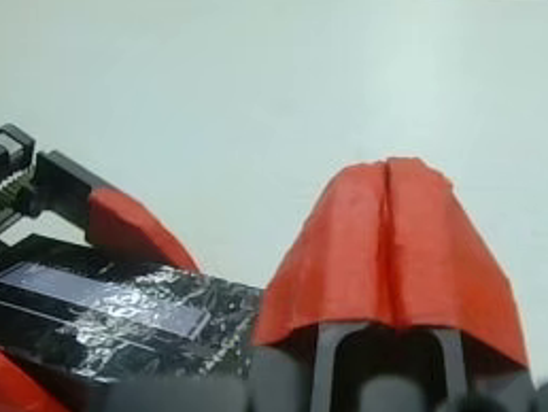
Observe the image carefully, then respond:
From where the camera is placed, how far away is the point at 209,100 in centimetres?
42.6

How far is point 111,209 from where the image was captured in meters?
0.227

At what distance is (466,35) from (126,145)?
0.898 ft

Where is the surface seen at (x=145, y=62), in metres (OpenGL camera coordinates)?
(-0.095, 0.108, -0.510)

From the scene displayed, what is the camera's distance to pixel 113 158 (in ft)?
1.214

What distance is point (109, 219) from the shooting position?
23.0 centimetres

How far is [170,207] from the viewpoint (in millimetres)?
314

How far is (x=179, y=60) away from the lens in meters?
0.507

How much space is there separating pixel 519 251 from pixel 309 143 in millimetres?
146

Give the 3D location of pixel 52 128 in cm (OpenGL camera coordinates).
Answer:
(-13.2, 4.6, -41.5)

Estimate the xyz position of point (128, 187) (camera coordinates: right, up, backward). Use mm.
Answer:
(-72, 9, -336)

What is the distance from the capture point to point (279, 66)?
46.7cm

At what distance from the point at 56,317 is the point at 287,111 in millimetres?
219

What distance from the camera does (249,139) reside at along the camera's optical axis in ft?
1.206

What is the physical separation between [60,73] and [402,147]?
0.955 ft

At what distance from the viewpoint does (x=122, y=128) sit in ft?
1.319
